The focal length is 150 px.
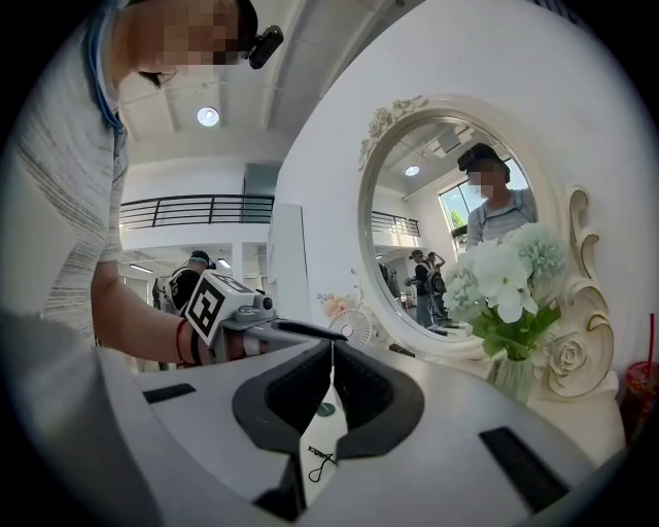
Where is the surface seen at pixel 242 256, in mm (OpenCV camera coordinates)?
(-2037, -151, 3248)

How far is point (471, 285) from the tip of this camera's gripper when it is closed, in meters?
0.137

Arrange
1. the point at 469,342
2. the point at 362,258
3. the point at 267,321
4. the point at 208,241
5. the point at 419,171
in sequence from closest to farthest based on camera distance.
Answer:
the point at 267,321
the point at 469,342
the point at 419,171
the point at 362,258
the point at 208,241

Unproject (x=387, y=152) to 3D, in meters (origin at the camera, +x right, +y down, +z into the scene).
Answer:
(0.185, -0.370, 0.440)

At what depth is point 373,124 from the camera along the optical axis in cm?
38.4

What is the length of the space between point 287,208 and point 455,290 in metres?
1.437

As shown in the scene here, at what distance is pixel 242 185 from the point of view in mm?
3737

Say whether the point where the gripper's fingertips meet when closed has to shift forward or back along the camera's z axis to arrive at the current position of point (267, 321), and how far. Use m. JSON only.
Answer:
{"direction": "forward", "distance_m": 0.078}

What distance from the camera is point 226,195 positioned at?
345.0 centimetres

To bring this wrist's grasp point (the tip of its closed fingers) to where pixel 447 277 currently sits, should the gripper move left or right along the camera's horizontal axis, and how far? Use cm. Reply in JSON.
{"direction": "right", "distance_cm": 14.0}

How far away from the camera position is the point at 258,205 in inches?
146.73

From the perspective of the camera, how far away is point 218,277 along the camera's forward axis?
172mm

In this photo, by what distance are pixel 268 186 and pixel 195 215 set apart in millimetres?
2119

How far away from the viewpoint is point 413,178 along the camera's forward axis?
0.401 metres

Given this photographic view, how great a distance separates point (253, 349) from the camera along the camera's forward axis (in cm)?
13.8

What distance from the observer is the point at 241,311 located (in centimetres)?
15.8

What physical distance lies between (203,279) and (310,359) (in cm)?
16.5

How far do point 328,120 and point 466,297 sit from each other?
47.24 inches

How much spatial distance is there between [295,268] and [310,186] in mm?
682

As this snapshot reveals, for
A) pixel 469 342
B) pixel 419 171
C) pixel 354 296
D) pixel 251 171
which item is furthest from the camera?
pixel 251 171

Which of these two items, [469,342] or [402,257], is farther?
[402,257]

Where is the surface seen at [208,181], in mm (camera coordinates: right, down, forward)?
(-3406, -2257, 3327)

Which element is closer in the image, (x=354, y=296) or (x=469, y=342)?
(x=469, y=342)

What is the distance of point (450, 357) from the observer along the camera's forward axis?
24.3cm

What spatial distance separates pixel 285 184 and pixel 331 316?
2.255 metres

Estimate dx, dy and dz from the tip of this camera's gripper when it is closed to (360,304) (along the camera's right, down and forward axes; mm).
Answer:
(112, 96, 447)
